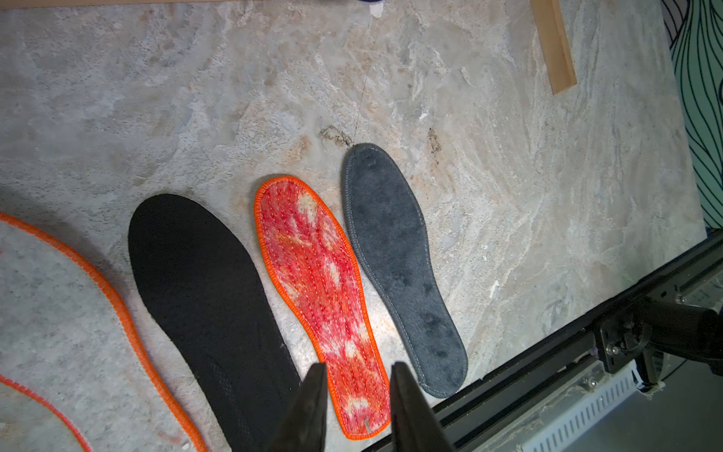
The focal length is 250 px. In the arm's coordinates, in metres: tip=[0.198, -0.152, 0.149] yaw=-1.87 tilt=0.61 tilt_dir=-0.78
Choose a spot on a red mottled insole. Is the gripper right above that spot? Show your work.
Red mottled insole: at (321, 281)
Where the gripper would land: (309, 301)
Offset right in the picture ≈ 0.010 m
Offset up in the picture ≈ 0.016 m
Picture right, in the arm's axes = (cos(yaw), sin(yaw)) = (cos(-1.87), sin(-1.87)) = (-0.295, -0.956)
Picture up, in the arm's axes = (-sin(yaw), cos(yaw)) = (0.956, -0.295)
Move = offset right × picture right + offset up × picture up = 0.010 × (-0.295, -0.956) + 0.016 × (0.956, -0.295) = (0.012, -0.014) m
Goal = tip + move = (0.198, -0.152) + (0.012, -0.014) = (0.210, -0.166) m
Distance to move = √(0.012² + (-0.014)²) = 0.018 m
Lined up (within 0.02 m)? 0.018 < 0.02, so yes
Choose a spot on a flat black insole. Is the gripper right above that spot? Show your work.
Flat black insole: at (204, 292)
Where the gripper would land: (309, 301)
Offset right in the picture ≈ -0.083 m
Offset up in the picture ≈ 0.011 m
Picture right, in the arm's axes = (cos(yaw), sin(yaw)) = (cos(-1.87), sin(-1.87)) = (-0.295, -0.956)
Picture up, in the arm's axes = (-sin(yaw), cos(yaw)) = (0.956, -0.295)
Move = offset right × picture right + offset up × picture up = -0.083 × (-0.295, -0.956) + 0.011 × (0.956, -0.295) = (0.035, 0.076) m
Goal = tip + move = (0.198, -0.152) + (0.035, 0.076) = (0.233, -0.076) m
Distance to move = √(0.035² + 0.076²) = 0.084 m
Lined up (within 0.02 m)? 0.084 ≥ 0.02, so no
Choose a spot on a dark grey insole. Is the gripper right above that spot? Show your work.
Dark grey insole: at (394, 255)
Where the gripper would land: (309, 301)
Offset right in the picture ≈ 0.084 m
Offset up in the picture ≈ 0.037 m
Picture right, in the arm's axes = (cos(yaw), sin(yaw)) = (cos(-1.87), sin(-1.87)) = (-0.295, -0.956)
Picture up, in the arm's axes = (-sin(yaw), cos(yaw)) = (0.956, -0.295)
Move = offset right × picture right + offset up × picture up = 0.084 × (-0.295, -0.956) + 0.037 × (0.956, -0.295) = (0.011, -0.091) m
Goal = tip + move = (0.198, -0.152) + (0.011, -0.091) = (0.209, -0.243) m
Distance to move = √(0.011² + (-0.091)²) = 0.092 m
Lined up (within 0.02 m)? 0.092 ≥ 0.02, so no
